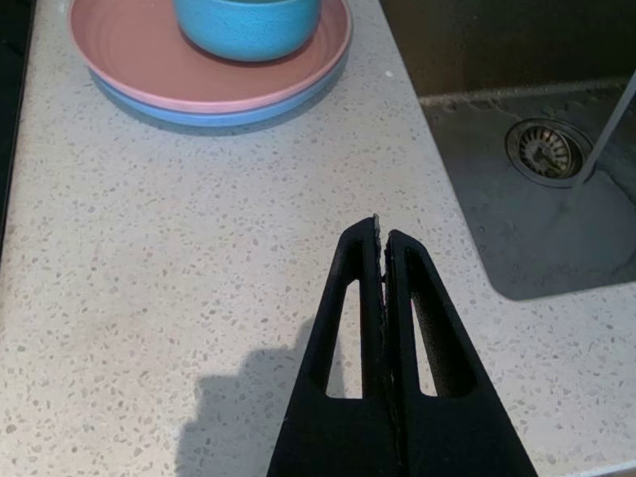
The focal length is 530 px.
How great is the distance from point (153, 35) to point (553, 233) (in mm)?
446

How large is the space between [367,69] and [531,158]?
1.122 ft

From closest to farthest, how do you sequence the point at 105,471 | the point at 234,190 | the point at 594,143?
the point at 105,471 → the point at 234,190 → the point at 594,143

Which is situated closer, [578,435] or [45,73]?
[578,435]

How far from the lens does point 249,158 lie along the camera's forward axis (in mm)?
331

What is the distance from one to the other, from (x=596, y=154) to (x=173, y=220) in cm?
54.8

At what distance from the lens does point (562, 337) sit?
272 mm

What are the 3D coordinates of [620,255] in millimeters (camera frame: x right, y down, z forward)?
(328, 18, 569)

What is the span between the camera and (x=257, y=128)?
345 mm

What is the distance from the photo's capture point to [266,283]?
0.922ft

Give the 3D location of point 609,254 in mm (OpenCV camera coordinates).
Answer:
(316, 18, 569)

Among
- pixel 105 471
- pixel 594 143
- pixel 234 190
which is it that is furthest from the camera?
pixel 594 143

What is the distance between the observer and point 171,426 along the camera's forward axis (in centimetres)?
23.7

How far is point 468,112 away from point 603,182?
0.18m

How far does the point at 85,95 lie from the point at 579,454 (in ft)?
1.16

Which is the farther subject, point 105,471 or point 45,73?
point 45,73

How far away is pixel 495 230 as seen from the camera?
583 millimetres

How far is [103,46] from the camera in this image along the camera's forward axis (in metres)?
0.36

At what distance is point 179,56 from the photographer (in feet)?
1.23

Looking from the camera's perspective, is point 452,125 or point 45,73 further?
point 452,125

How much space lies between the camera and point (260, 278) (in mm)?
283

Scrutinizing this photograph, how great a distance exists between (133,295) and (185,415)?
0.07 metres

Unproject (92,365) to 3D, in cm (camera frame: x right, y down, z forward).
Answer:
(-10.6, 6.0, 25.2)
